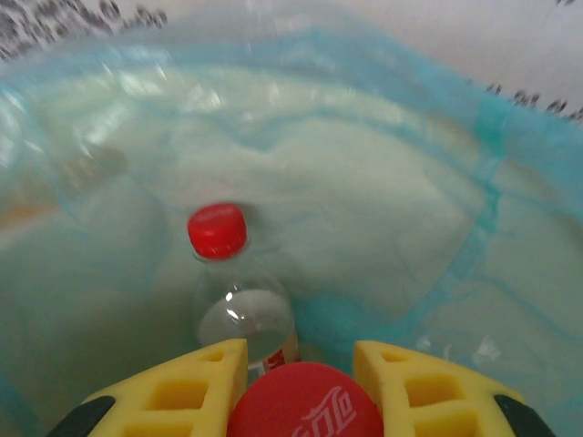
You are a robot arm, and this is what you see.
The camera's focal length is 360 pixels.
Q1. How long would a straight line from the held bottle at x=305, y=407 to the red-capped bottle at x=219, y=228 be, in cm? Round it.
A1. 12 cm

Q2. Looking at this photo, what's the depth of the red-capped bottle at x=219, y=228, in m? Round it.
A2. 0.18 m

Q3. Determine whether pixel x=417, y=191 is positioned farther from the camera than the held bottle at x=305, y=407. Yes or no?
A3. Yes

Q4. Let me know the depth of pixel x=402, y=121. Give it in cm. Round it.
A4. 14 cm

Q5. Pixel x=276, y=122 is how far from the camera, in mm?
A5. 146 mm

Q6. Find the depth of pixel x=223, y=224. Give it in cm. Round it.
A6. 18 cm

